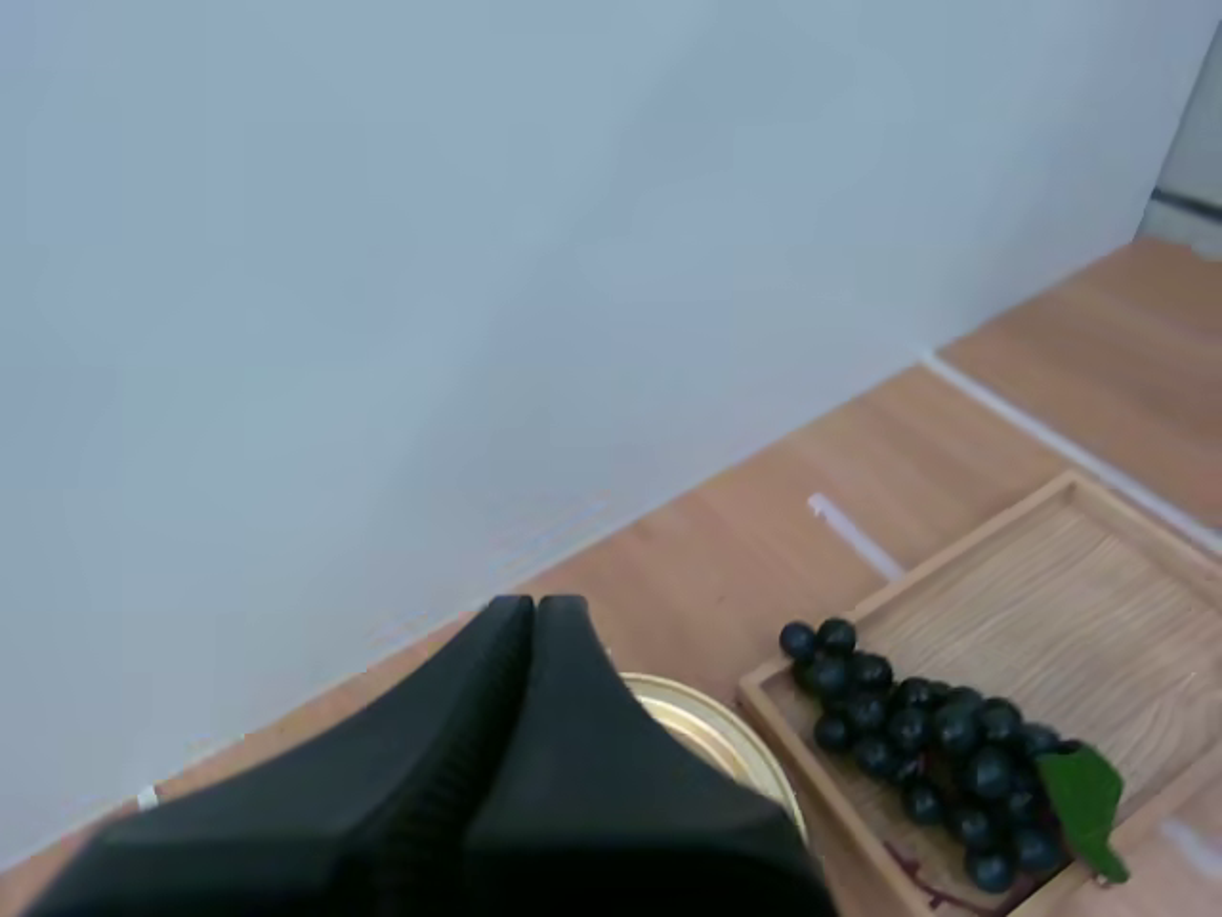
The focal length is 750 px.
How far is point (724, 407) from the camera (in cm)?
50.4
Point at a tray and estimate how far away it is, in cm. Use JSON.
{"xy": [1072, 610], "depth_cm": 42.1}
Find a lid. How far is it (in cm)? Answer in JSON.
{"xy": [694, 717], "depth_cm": 34.7}
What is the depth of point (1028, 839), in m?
0.316
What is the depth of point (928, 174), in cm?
47.2
